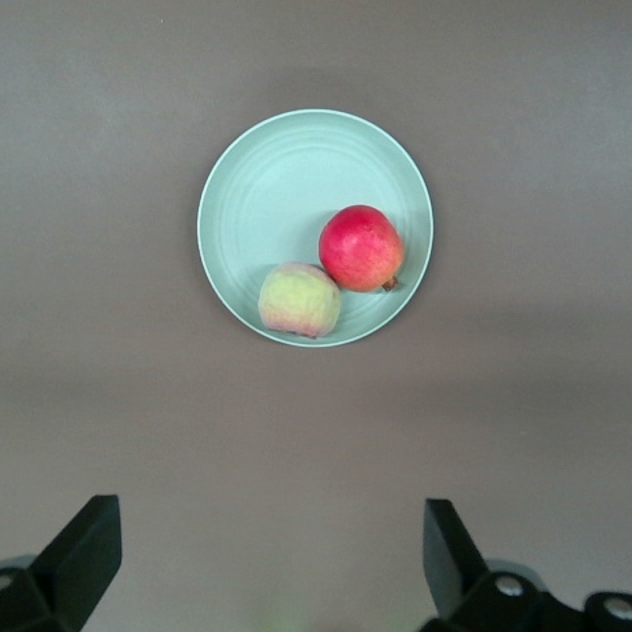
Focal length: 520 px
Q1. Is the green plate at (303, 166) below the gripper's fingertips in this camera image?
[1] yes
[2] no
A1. 2

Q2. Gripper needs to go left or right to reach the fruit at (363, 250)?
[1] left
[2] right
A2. 2

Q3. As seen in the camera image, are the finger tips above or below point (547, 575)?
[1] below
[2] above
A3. 2

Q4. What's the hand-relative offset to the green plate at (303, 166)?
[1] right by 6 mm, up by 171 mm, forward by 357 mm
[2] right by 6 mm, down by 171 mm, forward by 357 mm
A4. 1

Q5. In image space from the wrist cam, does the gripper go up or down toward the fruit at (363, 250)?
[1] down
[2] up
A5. 2

